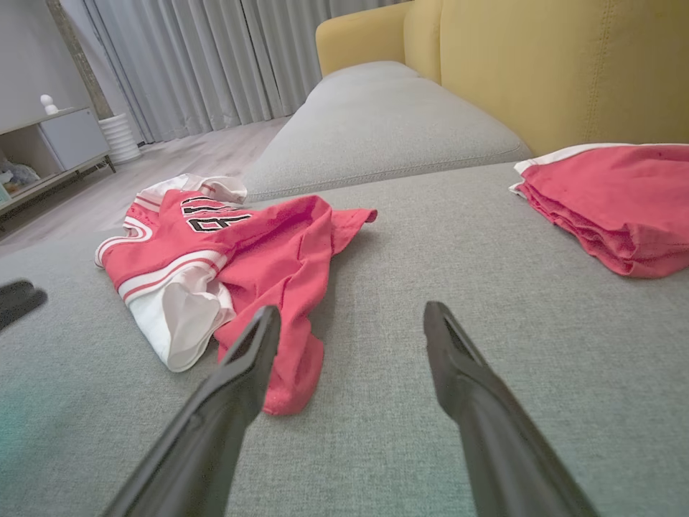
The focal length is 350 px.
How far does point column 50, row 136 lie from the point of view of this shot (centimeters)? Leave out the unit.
230
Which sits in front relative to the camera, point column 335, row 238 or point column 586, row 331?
point column 586, row 331
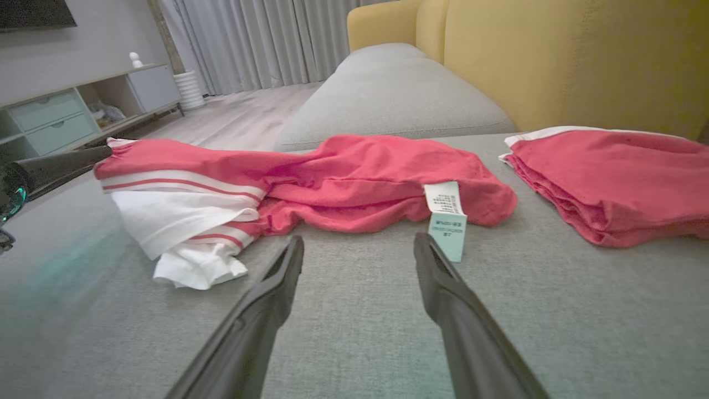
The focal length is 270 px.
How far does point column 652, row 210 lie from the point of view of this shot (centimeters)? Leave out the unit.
18
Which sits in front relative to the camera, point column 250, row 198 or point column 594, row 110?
point column 250, row 198
